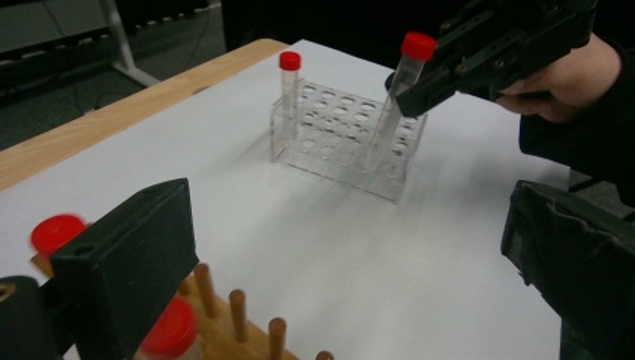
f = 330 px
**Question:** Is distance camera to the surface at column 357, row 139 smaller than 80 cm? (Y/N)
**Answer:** Y

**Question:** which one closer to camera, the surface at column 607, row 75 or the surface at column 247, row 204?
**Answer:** the surface at column 607, row 75

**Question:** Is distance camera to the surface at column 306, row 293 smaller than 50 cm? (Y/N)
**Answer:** Y

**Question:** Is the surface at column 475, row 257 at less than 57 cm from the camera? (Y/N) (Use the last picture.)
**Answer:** Y

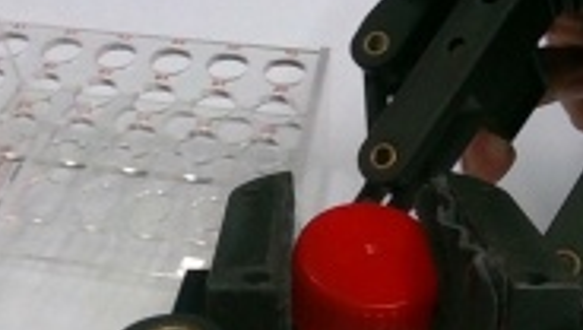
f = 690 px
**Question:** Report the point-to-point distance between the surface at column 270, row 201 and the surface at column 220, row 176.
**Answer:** roughly 15.8 cm

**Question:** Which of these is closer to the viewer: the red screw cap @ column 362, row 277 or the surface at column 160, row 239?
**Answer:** the red screw cap @ column 362, row 277

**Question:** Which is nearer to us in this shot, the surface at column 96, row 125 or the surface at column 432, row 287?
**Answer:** the surface at column 432, row 287

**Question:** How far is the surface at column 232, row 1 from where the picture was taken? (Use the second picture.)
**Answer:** roughly 44.3 cm

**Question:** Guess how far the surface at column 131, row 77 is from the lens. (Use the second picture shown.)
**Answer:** roughly 28.4 cm

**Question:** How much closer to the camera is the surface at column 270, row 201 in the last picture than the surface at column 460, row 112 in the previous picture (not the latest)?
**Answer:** 41.5 cm

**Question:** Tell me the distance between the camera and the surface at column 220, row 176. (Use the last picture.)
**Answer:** roughly 24.7 cm

